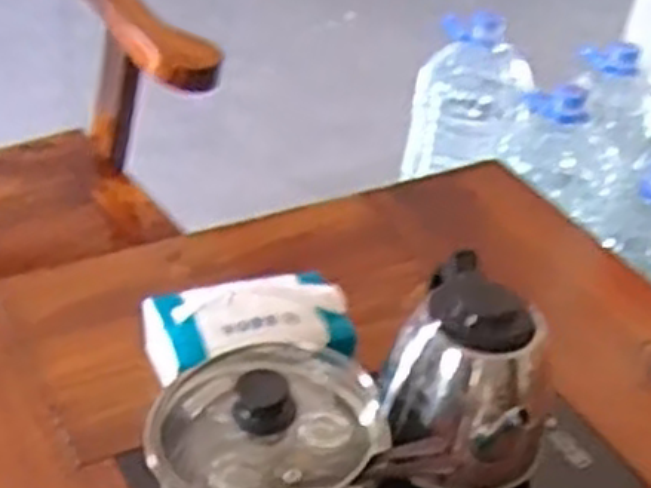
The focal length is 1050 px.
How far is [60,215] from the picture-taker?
1639 millimetres

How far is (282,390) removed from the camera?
2.264 ft

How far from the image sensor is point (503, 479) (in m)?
0.78

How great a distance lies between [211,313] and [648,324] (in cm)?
40.8

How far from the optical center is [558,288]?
1.02 meters

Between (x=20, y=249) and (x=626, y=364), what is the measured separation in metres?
1.03

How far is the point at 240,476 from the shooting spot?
27.41 inches

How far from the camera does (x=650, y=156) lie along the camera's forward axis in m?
2.00

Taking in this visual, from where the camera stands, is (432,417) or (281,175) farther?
(281,175)

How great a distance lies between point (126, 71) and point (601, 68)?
0.97 meters

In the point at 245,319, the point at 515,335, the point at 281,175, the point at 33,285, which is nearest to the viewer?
the point at 515,335

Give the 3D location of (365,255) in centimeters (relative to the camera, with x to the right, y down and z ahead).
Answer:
(3.8, 1.2, 103.5)

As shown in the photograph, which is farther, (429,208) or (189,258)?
(429,208)

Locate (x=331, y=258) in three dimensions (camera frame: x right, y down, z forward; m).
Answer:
(0.005, 0.015, 1.026)

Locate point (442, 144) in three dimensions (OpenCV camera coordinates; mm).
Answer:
(242, -205, 2242)

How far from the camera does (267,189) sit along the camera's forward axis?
2.55 meters

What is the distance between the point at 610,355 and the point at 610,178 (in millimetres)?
1019

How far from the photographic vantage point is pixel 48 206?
163.1 centimetres

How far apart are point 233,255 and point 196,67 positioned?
1.972ft

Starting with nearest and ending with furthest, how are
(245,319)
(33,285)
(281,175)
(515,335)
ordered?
(515,335) < (245,319) < (33,285) < (281,175)

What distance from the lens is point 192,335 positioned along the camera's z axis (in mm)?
832

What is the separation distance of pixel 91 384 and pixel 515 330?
0.35 meters
